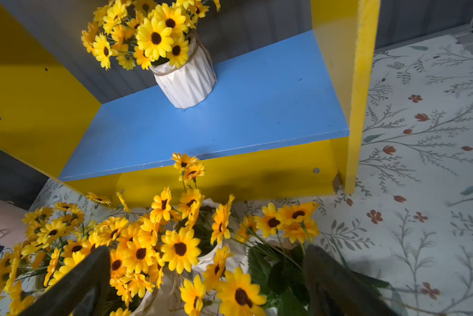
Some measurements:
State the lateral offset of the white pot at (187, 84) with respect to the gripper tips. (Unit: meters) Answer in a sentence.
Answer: The lateral shift required before the jaws line up with the white pot at (187, 84) is 0.038 meters to the left.
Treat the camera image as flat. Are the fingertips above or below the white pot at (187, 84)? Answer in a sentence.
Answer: The fingertips appear below the white pot at (187, 84) in the camera image.
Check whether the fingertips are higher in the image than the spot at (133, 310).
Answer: Yes.
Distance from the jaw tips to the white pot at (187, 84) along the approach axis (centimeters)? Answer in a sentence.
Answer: The fingertips would draw level with the white pot at (187, 84) after a forward move of 26.0 centimeters.
